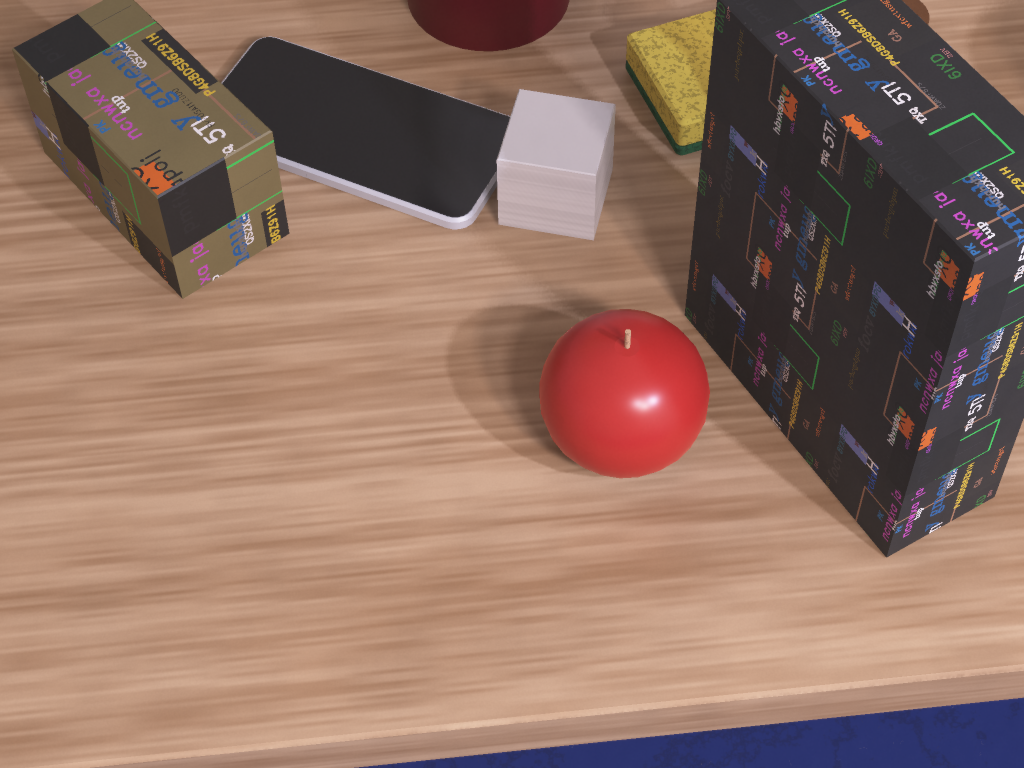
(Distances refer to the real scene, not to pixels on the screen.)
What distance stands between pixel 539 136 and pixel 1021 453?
26.4cm

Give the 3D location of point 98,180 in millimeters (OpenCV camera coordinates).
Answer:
(-197, -97, 884)

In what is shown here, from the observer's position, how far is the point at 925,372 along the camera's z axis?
69.4 centimetres

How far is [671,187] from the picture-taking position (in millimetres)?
919

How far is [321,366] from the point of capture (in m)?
0.857

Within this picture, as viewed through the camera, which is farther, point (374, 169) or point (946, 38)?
point (946, 38)

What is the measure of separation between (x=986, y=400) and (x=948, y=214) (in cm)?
11.0

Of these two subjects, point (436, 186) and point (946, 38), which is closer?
point (436, 186)

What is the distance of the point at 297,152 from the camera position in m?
0.924

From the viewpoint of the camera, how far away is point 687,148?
0.927m

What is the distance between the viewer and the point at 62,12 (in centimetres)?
99.7

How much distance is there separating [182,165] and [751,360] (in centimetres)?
26.9

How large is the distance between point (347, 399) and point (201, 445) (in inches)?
2.71

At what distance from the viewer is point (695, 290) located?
0.847 metres

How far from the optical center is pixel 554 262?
2.925 feet

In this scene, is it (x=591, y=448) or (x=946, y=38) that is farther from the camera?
(x=946, y=38)

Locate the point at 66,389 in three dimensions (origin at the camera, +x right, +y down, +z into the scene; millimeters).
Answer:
(-204, 3, 851)
